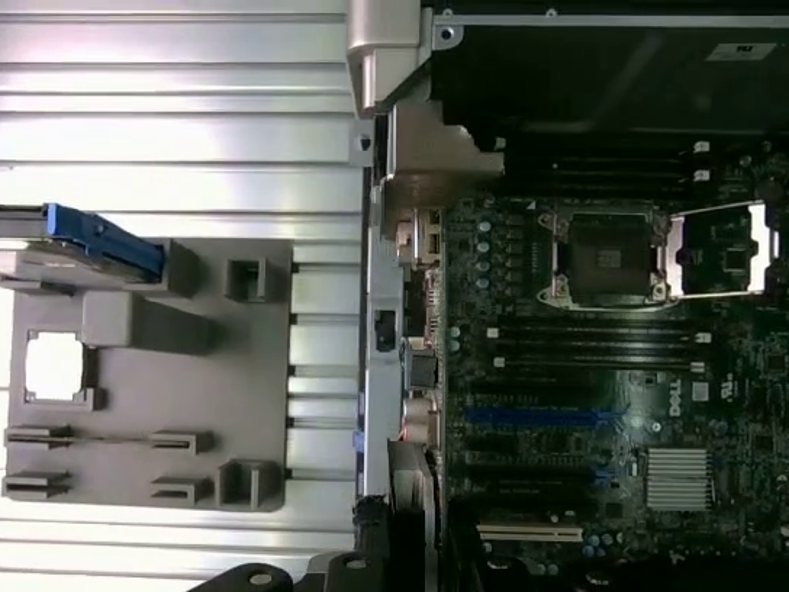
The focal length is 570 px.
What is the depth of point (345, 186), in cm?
44.3
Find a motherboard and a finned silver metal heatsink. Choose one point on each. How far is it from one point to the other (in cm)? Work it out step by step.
Motherboard: at (627, 398), depth ≈ 41.2 cm
Finned silver metal heatsink: at (679, 482), depth ≈ 40.5 cm
Offset across the image ≈ 6.9 cm
Depth offset = 41.2 - 40.5 = 0.7 cm
Distance = √(offset across the image² + depth offset²) = √(6.9² + 0.7²) = 6.9 cm
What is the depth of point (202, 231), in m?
0.450
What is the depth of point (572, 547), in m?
0.408
